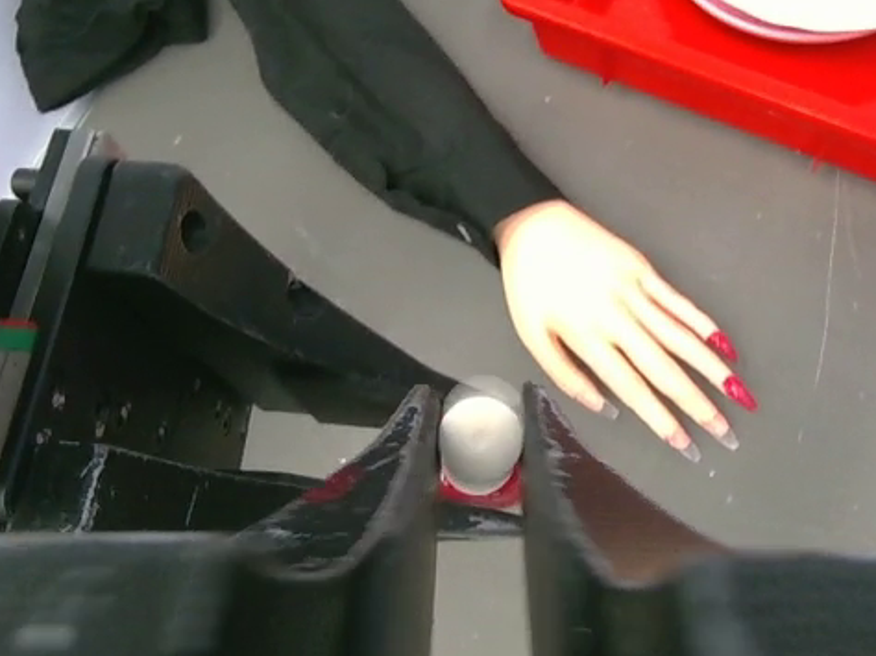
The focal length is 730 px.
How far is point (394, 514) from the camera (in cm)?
8.3
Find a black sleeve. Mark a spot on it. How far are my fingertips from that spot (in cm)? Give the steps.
Where the fingertips would meet: at (484, 400), depth ≈ 14.9 cm
Black sleeve: at (348, 63), depth ≈ 49.0 cm
Ahead = object depth - fingertip depth = 49.0 - 14.9 = 34.1 cm
Right of the fingertips ≈ -10.1 cm
Down from the fingertips ≈ -18.2 cm
Straight-line distance = sqrt(ahead^2 + right^2 + down^2) = sqrt(34.1^2 + (-10.1)^2 + (-18.2)^2) = 40.0 cm
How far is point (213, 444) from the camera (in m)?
0.171
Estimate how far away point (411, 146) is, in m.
0.467
